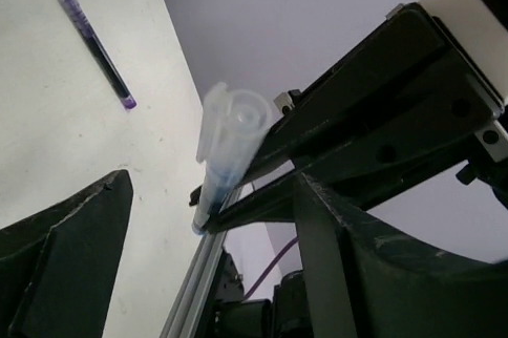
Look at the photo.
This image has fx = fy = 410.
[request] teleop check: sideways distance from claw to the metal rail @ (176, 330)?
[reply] left 4.0cm
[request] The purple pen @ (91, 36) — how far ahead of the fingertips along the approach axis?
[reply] approx. 20.1cm
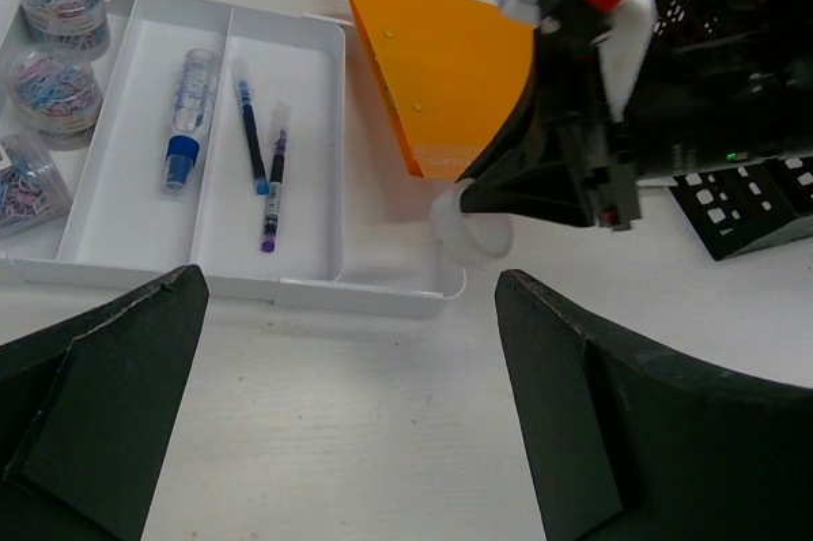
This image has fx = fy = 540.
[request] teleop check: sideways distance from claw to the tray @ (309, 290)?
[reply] left 3.5cm
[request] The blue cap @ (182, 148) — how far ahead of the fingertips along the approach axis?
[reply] approx. 21.1cm
